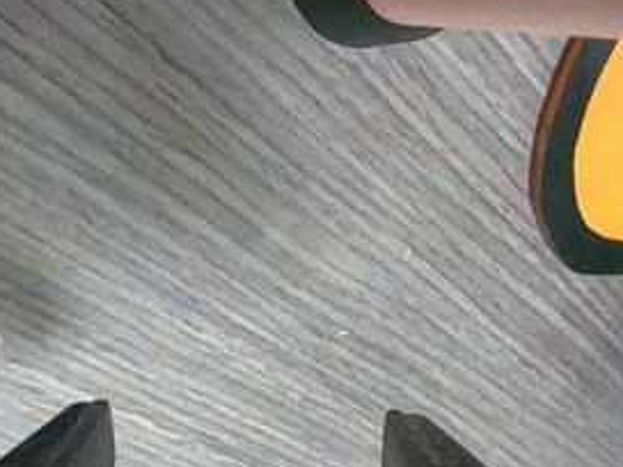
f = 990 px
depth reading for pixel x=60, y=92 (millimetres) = 133
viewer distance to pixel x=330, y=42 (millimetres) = 150
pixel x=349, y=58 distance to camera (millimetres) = 153
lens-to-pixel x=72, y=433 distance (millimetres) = 121
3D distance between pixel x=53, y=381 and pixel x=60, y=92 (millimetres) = 52
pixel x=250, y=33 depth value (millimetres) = 142
